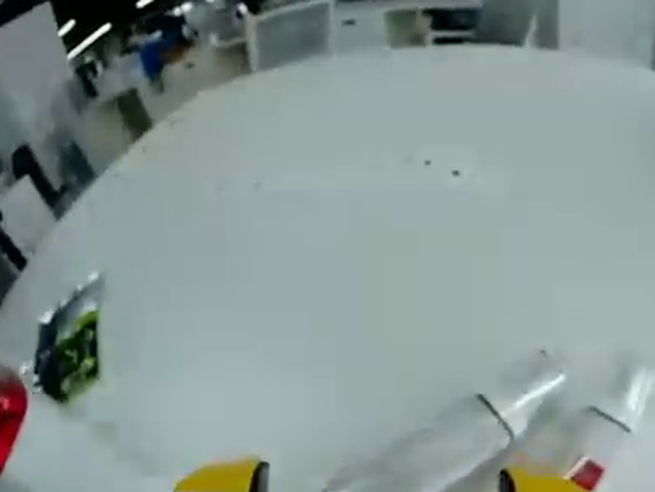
[INFO] true distance pixel (415, 301) to pixel (396, 408): 71 millimeters
[INFO] measured depth of pixel (606, 40): 1618 millimeters
[INFO] pixel (606, 140)–pixel (329, 30) distance: 1584 millimeters
[INFO] d(pixel (606, 40), pixel (557, 11)): 388 millimeters
[INFO] farther-by pixel (329, 30) vs pixel (606, 140): 1245 millimeters
[INFO] range to pixel (396, 408): 171 millimeters
